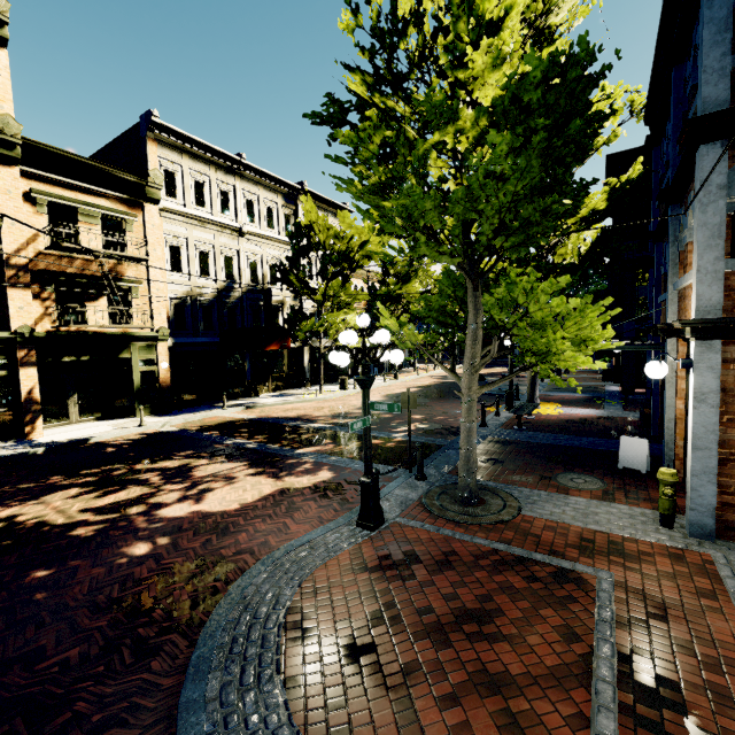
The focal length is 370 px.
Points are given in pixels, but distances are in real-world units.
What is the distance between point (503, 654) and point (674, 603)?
7.83 feet

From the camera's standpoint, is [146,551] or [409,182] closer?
[409,182]

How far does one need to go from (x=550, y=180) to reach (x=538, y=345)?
268 cm

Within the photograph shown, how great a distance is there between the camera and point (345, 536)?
615cm

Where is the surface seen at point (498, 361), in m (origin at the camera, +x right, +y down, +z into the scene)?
(17.77, -0.85, 49.66)

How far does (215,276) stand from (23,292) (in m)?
8.80

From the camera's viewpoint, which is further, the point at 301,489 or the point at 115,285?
the point at 115,285

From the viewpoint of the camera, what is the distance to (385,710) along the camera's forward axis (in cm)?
333

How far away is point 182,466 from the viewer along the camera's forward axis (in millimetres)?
10391

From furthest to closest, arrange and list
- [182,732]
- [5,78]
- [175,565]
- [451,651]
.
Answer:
[5,78] > [175,565] > [451,651] > [182,732]

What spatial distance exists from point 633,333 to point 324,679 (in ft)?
68.4

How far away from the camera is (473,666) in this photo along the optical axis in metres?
3.64

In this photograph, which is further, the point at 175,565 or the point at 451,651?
the point at 175,565

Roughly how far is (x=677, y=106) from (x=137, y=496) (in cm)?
1446

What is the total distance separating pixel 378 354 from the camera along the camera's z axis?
265 inches

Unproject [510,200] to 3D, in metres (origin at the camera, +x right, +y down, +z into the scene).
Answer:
(2.22, -2.60, 5.71)

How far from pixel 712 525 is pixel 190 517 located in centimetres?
897

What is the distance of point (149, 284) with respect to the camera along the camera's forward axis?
1733 centimetres

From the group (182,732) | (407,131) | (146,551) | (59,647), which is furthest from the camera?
(407,131)

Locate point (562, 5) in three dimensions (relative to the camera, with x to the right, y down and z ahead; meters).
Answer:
(2.81, -5.23, 5.31)

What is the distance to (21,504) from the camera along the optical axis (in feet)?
27.0

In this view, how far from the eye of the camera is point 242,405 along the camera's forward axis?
1967cm

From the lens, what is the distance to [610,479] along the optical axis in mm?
8180
